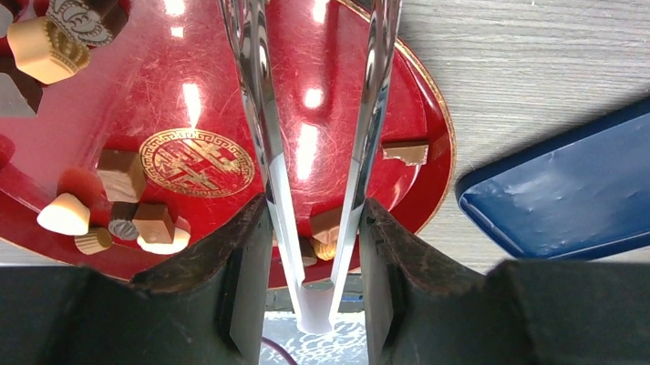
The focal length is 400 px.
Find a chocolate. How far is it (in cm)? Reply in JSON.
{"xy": [47, 50], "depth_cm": 15.4}
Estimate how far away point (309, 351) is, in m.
0.618
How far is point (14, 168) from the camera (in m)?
0.249
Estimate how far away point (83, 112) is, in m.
0.210
